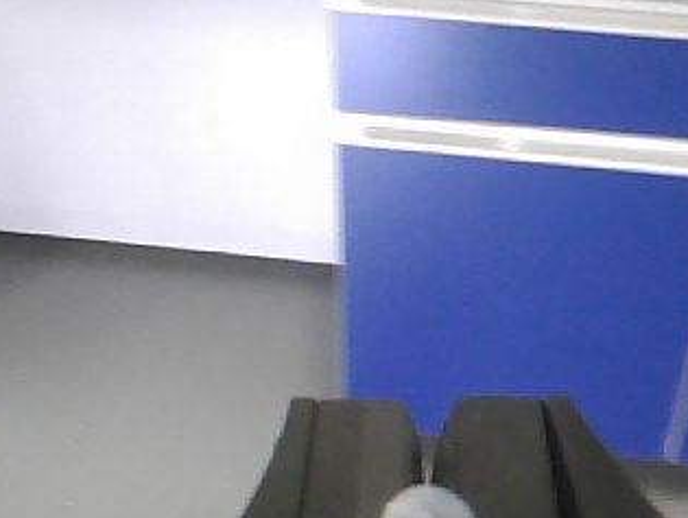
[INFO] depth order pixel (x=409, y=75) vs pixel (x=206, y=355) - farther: pixel (x=206, y=355)
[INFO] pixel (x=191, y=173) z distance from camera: 1.57m
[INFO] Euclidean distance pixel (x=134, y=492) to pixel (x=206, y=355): 0.23m
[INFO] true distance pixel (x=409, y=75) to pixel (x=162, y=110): 0.60m
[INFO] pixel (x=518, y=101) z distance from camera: 0.99m
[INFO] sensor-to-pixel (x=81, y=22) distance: 1.43m
